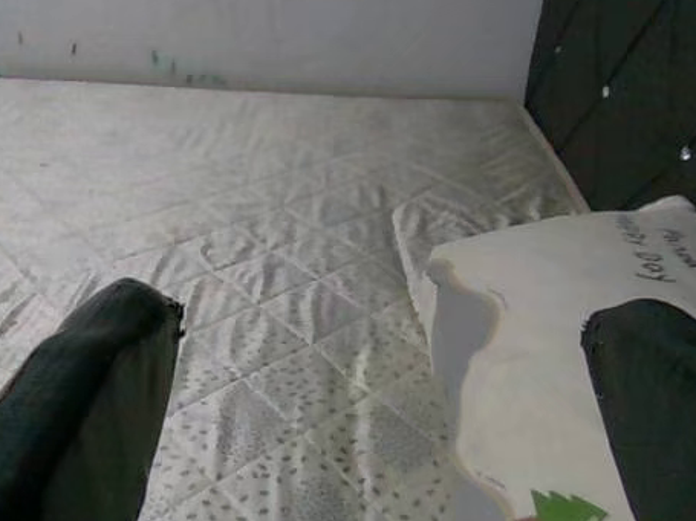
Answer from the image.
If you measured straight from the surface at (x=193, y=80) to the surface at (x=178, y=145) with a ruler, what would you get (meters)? I get 0.35 metres.
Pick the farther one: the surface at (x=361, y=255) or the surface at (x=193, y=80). The surface at (x=193, y=80) is the farther one.
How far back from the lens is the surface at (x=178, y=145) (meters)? Looks like 1.16 metres.
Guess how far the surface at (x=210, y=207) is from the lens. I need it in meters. The camera is 0.98 metres from the surface at (x=210, y=207).
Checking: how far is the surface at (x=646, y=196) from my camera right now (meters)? Around 0.86 metres.
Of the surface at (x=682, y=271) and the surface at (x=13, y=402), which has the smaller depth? the surface at (x=13, y=402)
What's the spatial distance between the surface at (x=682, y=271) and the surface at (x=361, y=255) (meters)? About 0.43 metres, straight-line.
